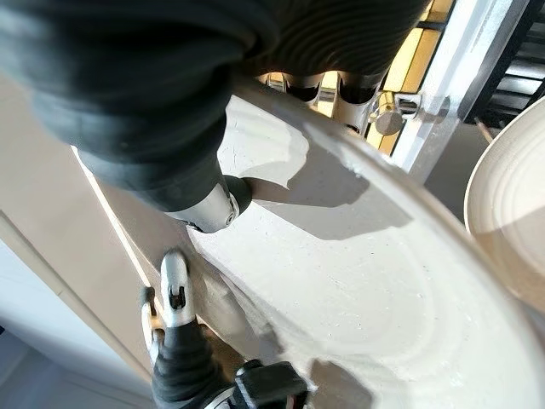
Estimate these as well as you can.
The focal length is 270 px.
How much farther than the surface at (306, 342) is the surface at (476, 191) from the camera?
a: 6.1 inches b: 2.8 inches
b
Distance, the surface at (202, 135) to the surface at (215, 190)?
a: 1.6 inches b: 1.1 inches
b
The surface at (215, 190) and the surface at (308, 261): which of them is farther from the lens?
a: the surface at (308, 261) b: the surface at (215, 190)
a
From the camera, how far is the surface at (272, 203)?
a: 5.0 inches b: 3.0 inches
a
